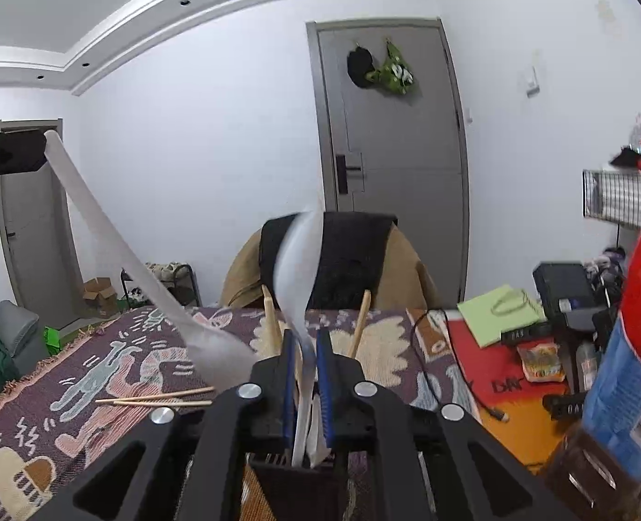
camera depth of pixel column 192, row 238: 1.89m
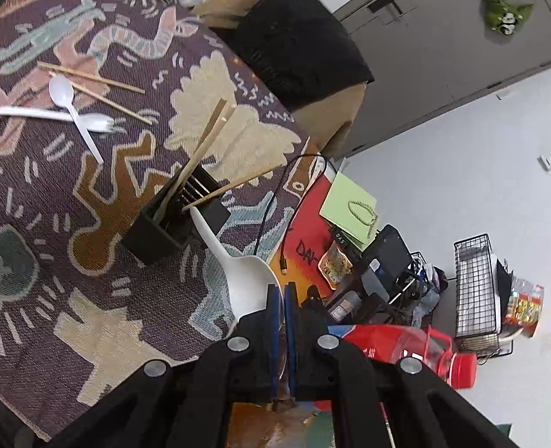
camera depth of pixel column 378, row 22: 1.14m
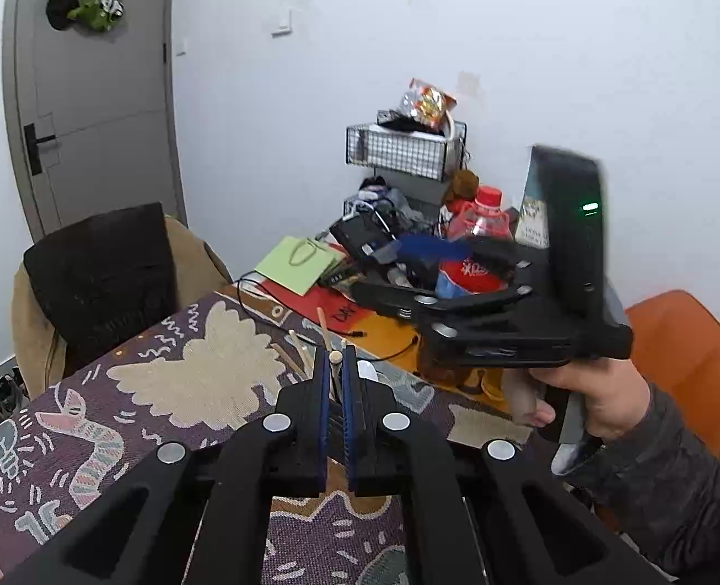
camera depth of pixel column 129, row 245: 0.54m
